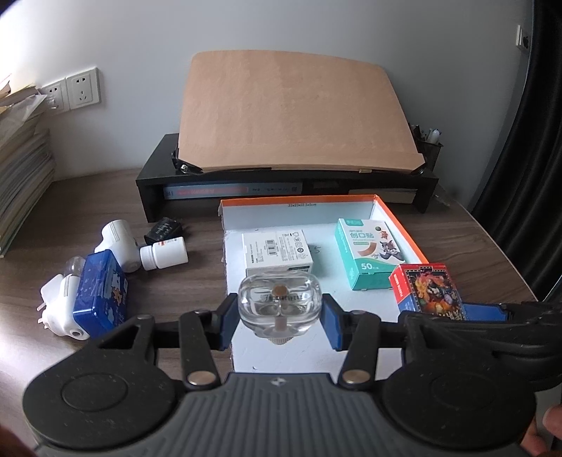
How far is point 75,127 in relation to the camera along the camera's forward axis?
16.30 inches

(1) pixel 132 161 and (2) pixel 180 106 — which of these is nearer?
(2) pixel 180 106

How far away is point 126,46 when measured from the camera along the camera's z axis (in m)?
0.34

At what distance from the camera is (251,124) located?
35.7cm

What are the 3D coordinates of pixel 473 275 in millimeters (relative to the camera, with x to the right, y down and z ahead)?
(301, 55, 326)

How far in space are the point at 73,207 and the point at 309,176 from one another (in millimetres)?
442

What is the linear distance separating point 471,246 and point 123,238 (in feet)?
1.78

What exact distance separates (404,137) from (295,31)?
290mm

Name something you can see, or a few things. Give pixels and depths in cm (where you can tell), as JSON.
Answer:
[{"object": "pale wall", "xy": [315, 29], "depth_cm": 38.4}, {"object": "dark curtain", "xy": [526, 141]}]

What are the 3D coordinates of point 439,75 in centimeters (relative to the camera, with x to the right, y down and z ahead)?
(38.9, -40.0, 45.7)

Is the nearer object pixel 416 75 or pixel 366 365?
pixel 366 365

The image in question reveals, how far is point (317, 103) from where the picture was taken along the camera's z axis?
0.39 m

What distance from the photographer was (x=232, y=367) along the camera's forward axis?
0.721 ft

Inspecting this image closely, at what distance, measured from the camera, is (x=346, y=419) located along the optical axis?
45 mm

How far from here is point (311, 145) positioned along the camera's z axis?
36.2cm

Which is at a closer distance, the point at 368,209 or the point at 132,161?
the point at 368,209

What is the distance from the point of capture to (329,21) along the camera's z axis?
1.228ft

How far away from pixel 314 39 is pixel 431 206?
0.41 metres
